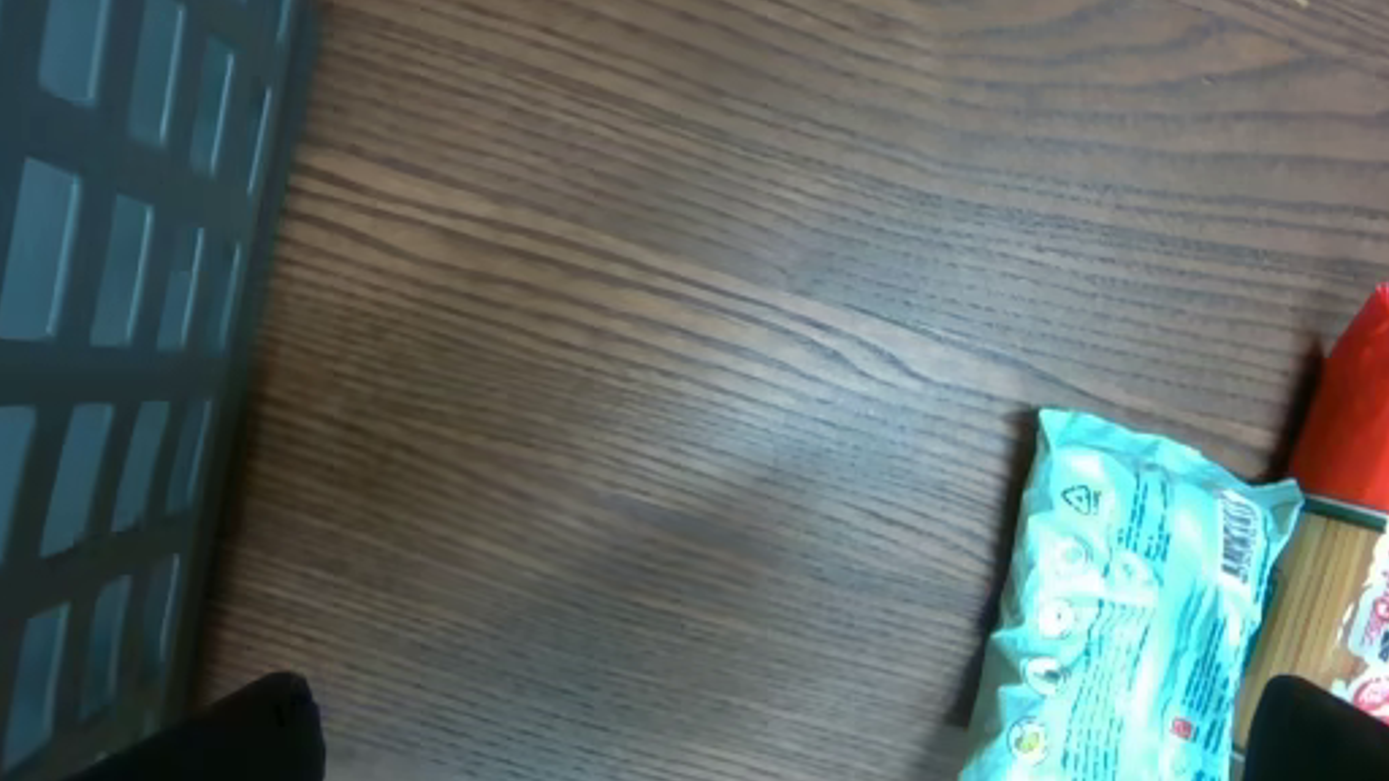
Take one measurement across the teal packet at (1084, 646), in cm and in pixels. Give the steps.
Actual span ~ 6.8 cm
Edge pixels: (1000, 627), (1238, 681)
Span in pixels = sqrt((1238 - 1000)**2 + (681 - 627)**2) = 244 px
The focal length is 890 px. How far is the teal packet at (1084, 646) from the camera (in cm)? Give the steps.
Distance = focal length * actual span / span in pixels = 890 * 6.8 / 244 = 24.8 cm
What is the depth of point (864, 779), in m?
0.27
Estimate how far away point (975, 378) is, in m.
0.27
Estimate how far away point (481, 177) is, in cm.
25.6
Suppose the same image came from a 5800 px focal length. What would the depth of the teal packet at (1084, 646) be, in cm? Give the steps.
Distance = focal length * actual span / span in pixels = 5800 * 6.8 / 244 = 161.6 cm
